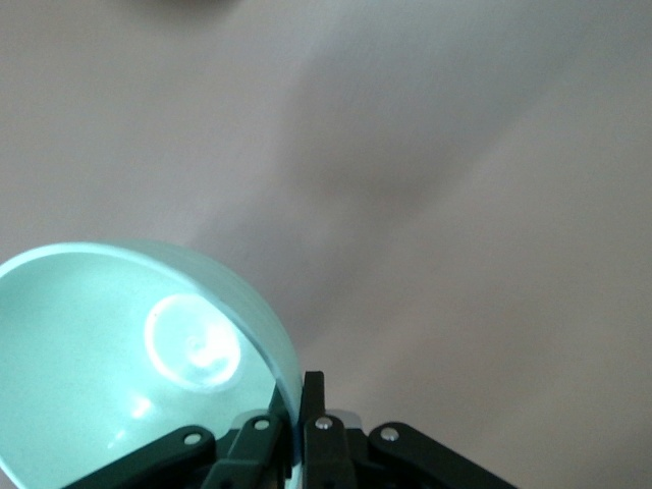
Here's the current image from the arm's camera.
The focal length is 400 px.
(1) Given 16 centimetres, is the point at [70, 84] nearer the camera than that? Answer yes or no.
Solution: No.
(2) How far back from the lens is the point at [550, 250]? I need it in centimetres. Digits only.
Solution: 31.3
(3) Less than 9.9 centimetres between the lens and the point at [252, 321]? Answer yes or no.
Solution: No.
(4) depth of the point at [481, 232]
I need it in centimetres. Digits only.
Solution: 31.3
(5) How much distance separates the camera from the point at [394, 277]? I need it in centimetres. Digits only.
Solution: 33.3
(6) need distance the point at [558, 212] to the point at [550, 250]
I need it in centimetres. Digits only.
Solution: 3.1
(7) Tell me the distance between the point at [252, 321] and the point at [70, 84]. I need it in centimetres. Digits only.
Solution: 28.0
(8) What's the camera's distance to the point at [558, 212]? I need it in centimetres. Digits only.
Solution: 30.2
